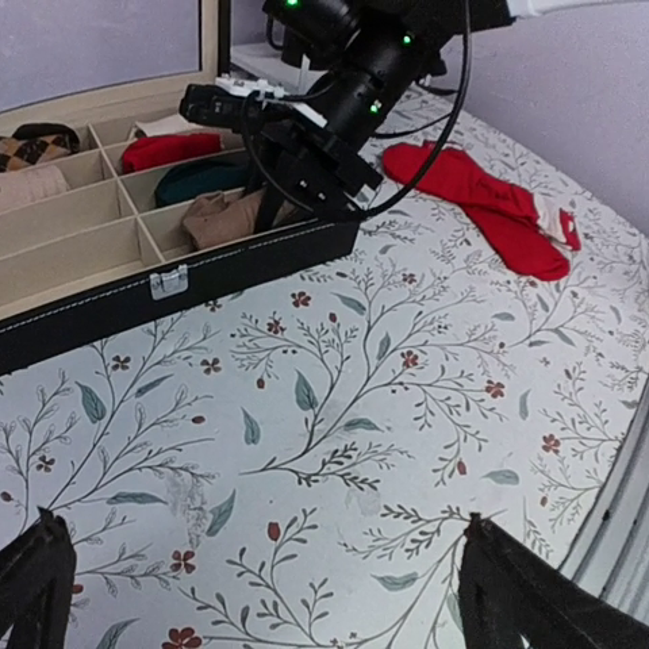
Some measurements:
Along where the gripper points, the separation between its tips and the box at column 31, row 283 is 240 millimetres.
To be in line with the box, the fingertips should slide 179 millimetres to the left.
